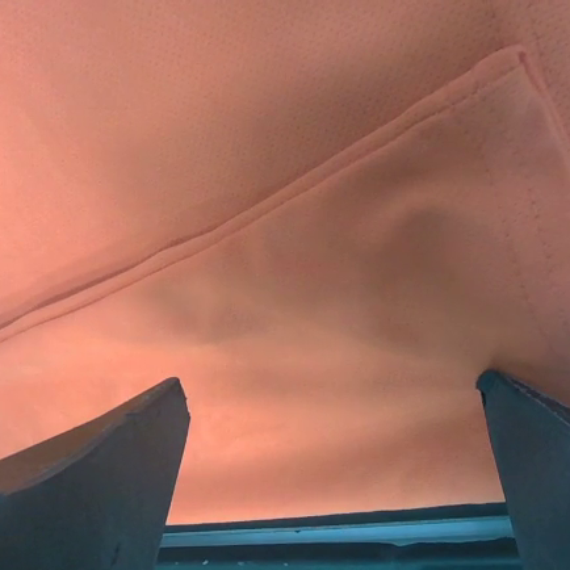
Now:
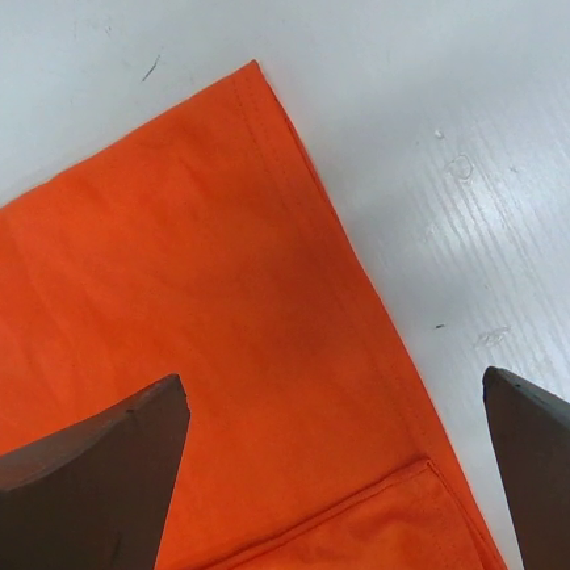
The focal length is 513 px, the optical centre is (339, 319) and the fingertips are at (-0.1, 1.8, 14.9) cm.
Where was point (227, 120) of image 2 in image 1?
out of view
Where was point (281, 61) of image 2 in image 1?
out of view
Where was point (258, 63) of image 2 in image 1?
out of view
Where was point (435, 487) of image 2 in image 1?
[522, 109]
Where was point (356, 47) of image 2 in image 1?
out of view
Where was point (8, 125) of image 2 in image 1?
out of view
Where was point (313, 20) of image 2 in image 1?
out of view
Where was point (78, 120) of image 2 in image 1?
out of view
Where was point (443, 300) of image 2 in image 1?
out of view
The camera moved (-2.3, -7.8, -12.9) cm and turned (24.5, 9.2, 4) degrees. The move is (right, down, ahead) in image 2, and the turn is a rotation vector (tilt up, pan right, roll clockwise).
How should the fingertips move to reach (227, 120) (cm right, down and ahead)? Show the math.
Same point in image 1: out of view, so can't triangulate
Estimated depth ≈ 23.0 cm
Right of the camera = (x - centre x) * depth / focal length = (227 - 339) * 23.0 / 513 = -5.0 cm
Down from the camera = (y - centre y) * depth / focal length = (120 - 319) * 23.0 / 513 = -8.9 cm
Offset = (right, down, depth) - fingertips = (-5.0, -8.9, 23.0) - (-0.1, 1.8, 14.9) = (-4.9, -10.7, 8.1) cm
Would the fingertips close on that exact spot? no
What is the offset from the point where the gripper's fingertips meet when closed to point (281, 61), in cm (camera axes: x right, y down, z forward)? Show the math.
Same point in image 1: out of view, so can't triangulate
Estimated depth ≈ 22.4 cm
Right of the camera = (x - centre x) * depth / focal length = (281 - 339) * 22.4 / 513 = -2.5 cm
Down from the camera = (y - centre y) * depth / focal length = (61 - 319) * 22.4 / 513 = -11.3 cm
Offset = (right, down, depth) - fingertips = (-2.5, -11.3, 22.4) - (-0.1, 1.8, 14.9) = (-2.4, -13.1, 7.5) cm
Would the fingertips close on that exact spot? no
